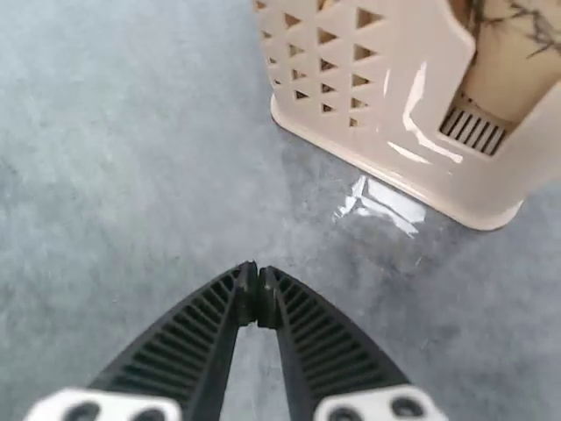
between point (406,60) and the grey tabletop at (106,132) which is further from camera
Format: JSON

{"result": "grey tabletop at (106,132)"}

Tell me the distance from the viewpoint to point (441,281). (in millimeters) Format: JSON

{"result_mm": 196}

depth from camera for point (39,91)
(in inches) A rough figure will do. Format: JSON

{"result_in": 10}

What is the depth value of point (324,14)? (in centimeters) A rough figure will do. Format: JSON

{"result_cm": 14}

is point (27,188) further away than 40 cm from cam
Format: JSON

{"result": false}

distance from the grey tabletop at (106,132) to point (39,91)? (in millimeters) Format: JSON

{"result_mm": 63}

